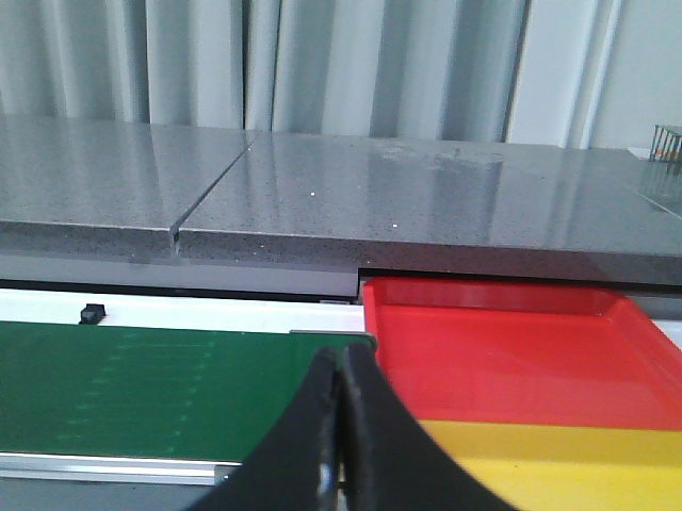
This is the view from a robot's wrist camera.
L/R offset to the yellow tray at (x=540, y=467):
Right by 16.1 centimetres
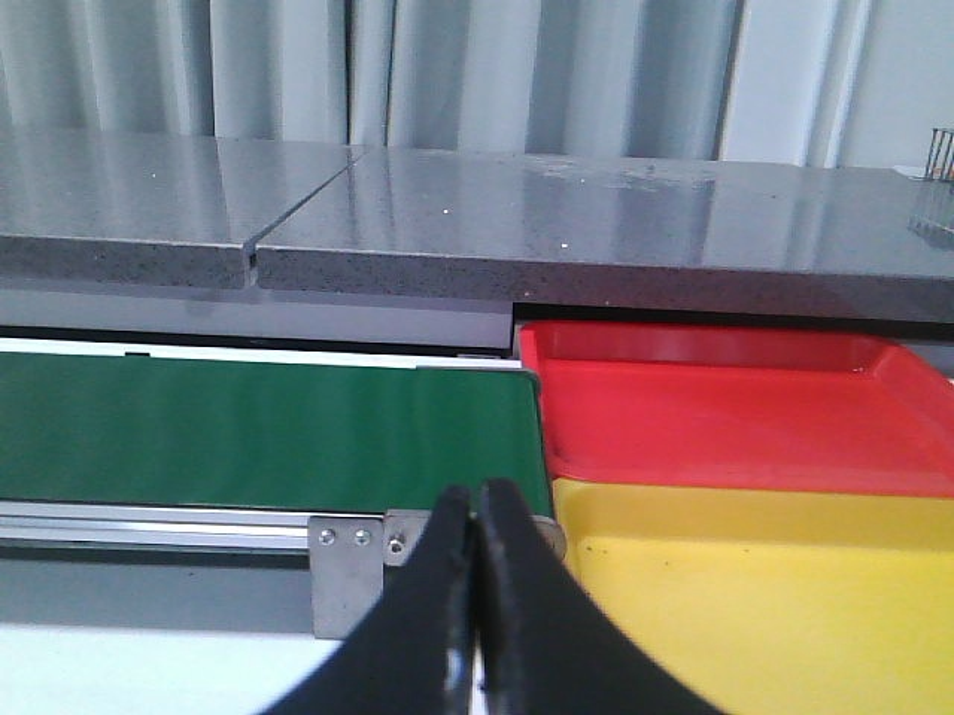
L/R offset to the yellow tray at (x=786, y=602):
Right by 15.6 centimetres
